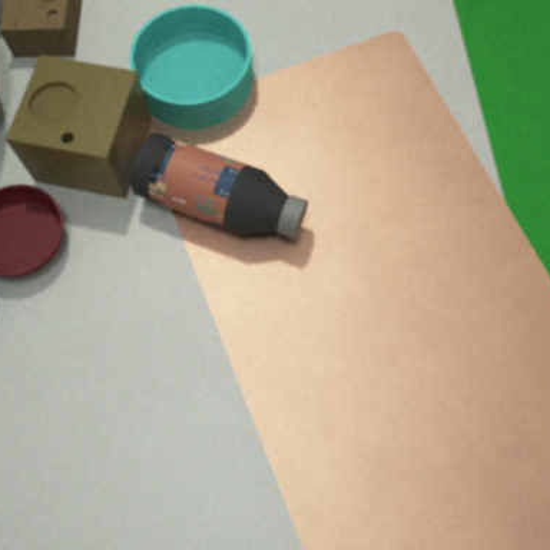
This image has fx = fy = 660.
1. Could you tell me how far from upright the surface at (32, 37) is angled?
~0°
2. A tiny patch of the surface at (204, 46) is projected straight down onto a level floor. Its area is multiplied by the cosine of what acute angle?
~0°
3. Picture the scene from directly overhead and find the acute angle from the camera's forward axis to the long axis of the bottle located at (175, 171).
~67°
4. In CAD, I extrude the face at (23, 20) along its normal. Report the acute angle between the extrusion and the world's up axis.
~0°
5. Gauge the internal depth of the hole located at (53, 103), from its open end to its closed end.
~0.4 centimetres
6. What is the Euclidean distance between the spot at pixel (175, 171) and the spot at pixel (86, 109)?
~8.0 centimetres
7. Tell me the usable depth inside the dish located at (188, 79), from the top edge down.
~2.9 centimetres
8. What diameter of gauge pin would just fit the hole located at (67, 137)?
~0.9 centimetres
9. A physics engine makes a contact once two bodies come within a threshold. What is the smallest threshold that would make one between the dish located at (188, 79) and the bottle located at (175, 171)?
~2.6 centimetres
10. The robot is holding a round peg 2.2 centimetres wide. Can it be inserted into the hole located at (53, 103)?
Yes
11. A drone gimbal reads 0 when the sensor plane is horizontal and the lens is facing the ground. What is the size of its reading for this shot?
~21°
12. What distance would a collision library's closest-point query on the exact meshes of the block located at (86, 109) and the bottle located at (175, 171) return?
~1.3 centimetres
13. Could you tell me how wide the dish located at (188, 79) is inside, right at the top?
~9.2 centimetres
